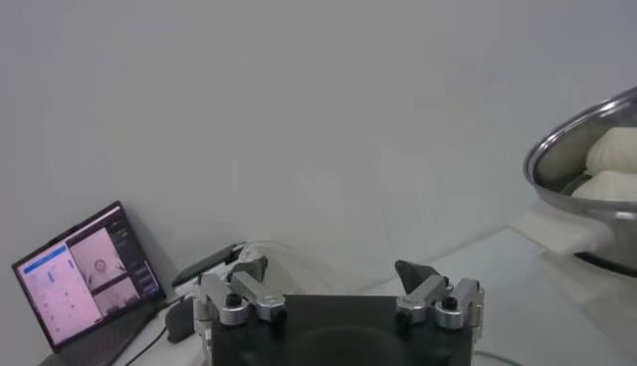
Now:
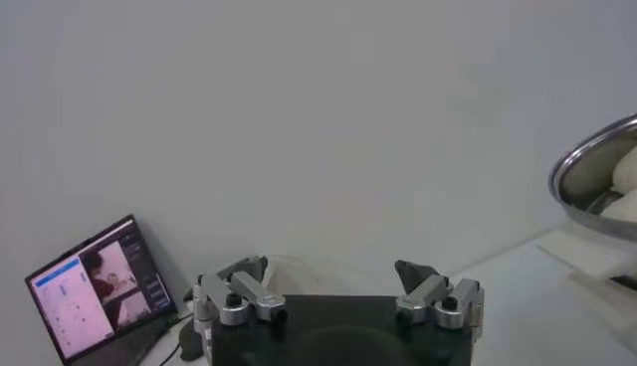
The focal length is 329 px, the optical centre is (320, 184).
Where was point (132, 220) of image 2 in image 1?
[119, 206]
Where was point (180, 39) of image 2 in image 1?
[164, 23]
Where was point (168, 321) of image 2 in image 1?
[156, 306]
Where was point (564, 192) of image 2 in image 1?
[539, 175]
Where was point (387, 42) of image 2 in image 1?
[372, 27]
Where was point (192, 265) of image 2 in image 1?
[180, 250]
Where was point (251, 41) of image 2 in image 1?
[236, 25]
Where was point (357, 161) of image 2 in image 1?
[343, 147]
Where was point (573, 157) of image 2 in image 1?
[549, 142]
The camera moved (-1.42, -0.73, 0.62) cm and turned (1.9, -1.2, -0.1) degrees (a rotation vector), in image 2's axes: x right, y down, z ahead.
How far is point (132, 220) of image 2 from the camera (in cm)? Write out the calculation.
In image 1: (119, 206)
Lens distortion: small
Without the rotation = (119, 206) rotated by (-1.9, 1.2, 0.1) degrees = (128, 216)
Parallax in x = 128 - 132 = -4 px, too small to triangulate
Depth ~ 73.6 cm
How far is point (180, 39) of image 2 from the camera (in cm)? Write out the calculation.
In image 1: (164, 23)
Lens distortion: small
Without the rotation = (164, 23) rotated by (-1.9, 1.2, 0.1) degrees = (175, 38)
Parallax in x = 175 - 180 = -5 px, too small to triangulate
Depth ~ 65.3 cm
